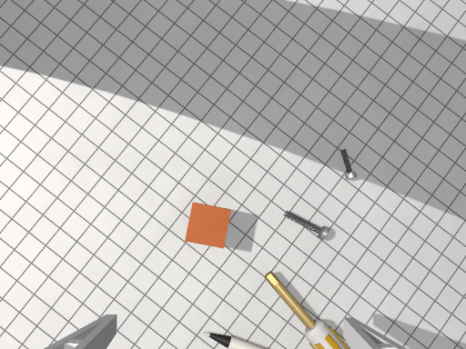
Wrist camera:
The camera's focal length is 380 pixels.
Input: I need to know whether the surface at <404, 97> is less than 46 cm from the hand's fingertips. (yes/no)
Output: yes
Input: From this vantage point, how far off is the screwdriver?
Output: 29.5 cm
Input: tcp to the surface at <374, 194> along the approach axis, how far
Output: 18.9 cm
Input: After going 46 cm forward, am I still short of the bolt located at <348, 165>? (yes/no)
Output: no
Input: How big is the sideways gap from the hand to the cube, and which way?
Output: left: 1.8 cm
